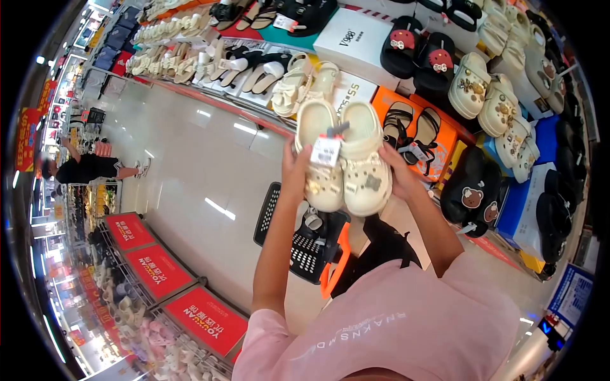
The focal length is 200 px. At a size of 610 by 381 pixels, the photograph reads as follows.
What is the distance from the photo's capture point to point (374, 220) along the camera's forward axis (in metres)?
1.33

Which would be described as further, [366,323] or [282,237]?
[282,237]

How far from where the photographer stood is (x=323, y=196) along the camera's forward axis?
0.41m

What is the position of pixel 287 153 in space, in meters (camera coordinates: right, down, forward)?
(-0.039, -0.081, 0.410)

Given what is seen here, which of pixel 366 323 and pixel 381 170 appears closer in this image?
pixel 366 323

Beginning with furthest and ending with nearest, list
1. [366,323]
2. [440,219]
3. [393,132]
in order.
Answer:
[393,132] > [440,219] > [366,323]

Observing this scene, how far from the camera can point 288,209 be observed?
1.261 ft

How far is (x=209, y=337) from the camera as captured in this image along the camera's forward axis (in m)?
1.15

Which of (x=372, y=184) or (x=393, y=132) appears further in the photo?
(x=393, y=132)

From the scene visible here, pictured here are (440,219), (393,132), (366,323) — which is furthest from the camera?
(393,132)

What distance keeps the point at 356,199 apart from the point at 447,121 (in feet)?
1.66

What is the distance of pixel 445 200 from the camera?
515 millimetres

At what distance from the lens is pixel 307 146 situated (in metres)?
0.36

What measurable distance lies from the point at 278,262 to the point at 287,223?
8.6 cm

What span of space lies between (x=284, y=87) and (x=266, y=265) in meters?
0.53

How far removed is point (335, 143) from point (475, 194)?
46.1 centimetres

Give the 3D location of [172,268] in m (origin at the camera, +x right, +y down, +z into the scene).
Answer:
(-1.432, 0.827, 1.603)

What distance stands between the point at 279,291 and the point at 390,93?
2.239 feet

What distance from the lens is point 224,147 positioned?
188.8 cm

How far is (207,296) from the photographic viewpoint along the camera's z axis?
1578 millimetres

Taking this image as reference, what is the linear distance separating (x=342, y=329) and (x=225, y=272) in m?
1.91

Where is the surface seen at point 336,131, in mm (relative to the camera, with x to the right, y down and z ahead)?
(59, -115, 362)

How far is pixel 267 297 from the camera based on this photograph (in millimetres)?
373
